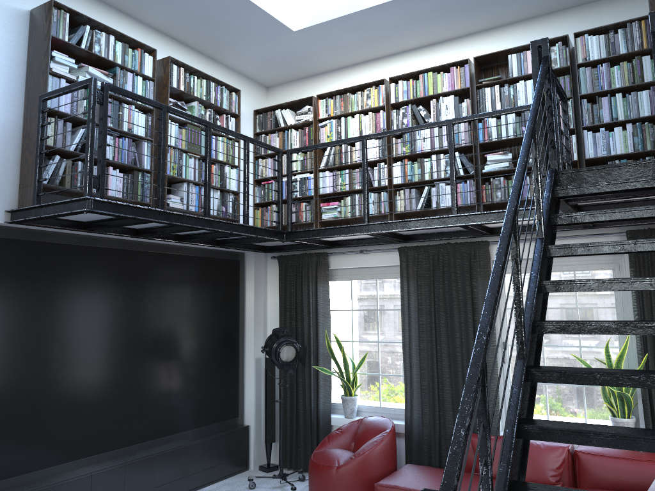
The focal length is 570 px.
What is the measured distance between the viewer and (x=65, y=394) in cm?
459

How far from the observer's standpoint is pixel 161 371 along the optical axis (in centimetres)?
546

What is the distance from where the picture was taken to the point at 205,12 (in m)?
5.31

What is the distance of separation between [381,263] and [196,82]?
8.76 feet

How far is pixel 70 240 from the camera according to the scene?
4.74 metres

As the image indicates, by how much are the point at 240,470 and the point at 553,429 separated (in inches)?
196

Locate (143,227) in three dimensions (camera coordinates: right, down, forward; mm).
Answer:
(-1635, 40, 5038)

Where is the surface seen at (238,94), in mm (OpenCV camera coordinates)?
(-972, -1410, 6217)

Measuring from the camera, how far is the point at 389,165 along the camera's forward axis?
5853 mm

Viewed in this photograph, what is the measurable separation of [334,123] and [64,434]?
3.95m

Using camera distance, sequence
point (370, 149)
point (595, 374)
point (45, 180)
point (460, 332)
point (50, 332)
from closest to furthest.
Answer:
point (595, 374) → point (45, 180) → point (50, 332) → point (460, 332) → point (370, 149)

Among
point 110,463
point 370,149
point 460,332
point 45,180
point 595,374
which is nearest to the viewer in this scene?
point 595,374

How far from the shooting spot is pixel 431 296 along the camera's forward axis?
18.3ft

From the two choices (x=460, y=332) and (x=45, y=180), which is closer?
(x=45, y=180)

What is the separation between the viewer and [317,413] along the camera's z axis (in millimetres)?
6123

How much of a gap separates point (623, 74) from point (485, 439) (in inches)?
163

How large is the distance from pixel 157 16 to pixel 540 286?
14.5ft

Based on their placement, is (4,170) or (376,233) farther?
(376,233)

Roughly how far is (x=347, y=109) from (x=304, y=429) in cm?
352

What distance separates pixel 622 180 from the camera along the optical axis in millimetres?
2923

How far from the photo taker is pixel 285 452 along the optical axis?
6.28 m

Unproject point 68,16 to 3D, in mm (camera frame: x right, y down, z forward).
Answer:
(-2063, -1643, 4508)

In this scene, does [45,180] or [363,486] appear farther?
[363,486]
